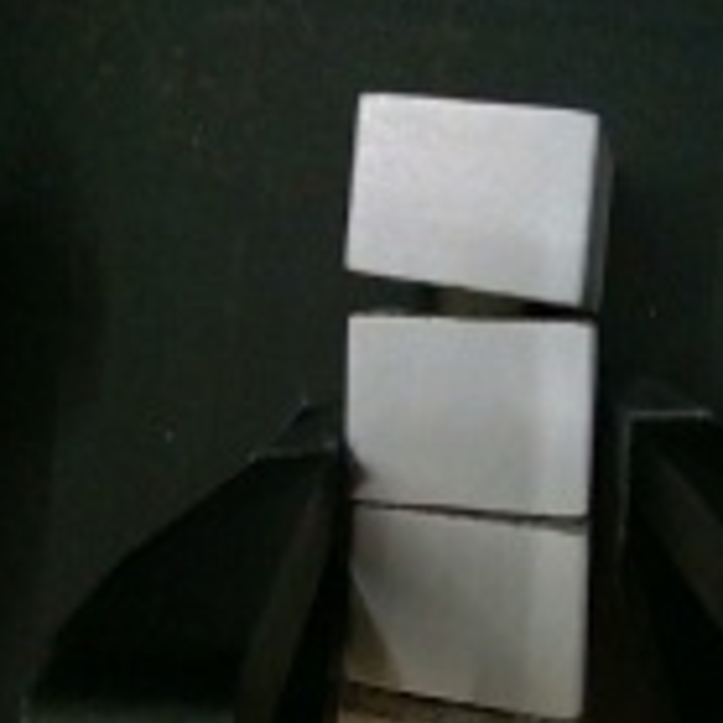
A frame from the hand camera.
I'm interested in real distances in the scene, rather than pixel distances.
How distant is the spot at 262,553 from the spot at 143,283?
Approx. 0.116 metres

Estimate the real-world distance between the spot at 382,486 and the spot at 39,247.
Approx. 0.121 metres

Estimate the depth separation of the spot at 569,28 relative to the spot at 382,486.
Approx. 0.041 metres

Which of the spot at 262,553 and the spot at 143,283 is the camera farther from?
The spot at 143,283

Depth check: is the spot at 195,595 in front of the spot at 39,247 from the camera's point of view? Write 1 for yes and 0 for no.
1

how about the spot at 54,221, is it farther than 0.1 metres from the camera
Write 1 for yes and 0 for no.
1

Can you measure the spot at 569,28 to the spot at 54,221?
Approx. 0.126 metres

